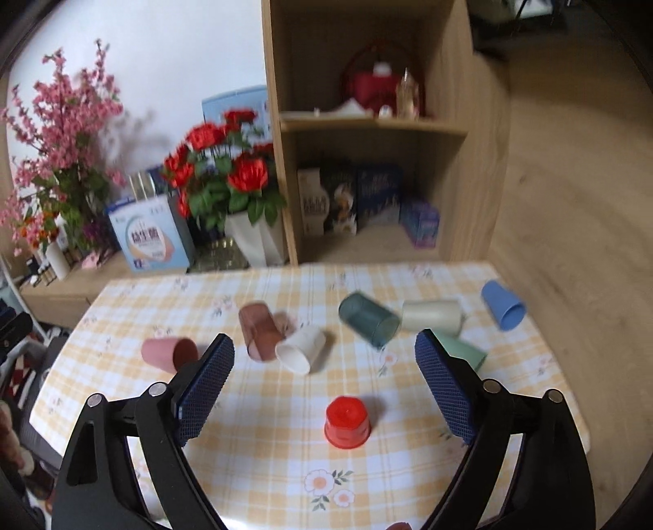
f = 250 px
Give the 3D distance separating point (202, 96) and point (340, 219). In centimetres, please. roughly 67.4 cm
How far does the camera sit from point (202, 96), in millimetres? roughly 657 mm
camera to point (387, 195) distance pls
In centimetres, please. roughly 80.7 cm
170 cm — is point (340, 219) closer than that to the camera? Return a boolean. true
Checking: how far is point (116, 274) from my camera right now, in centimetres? roughly 74.3 cm
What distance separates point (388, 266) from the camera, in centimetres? roughly 62.0 cm
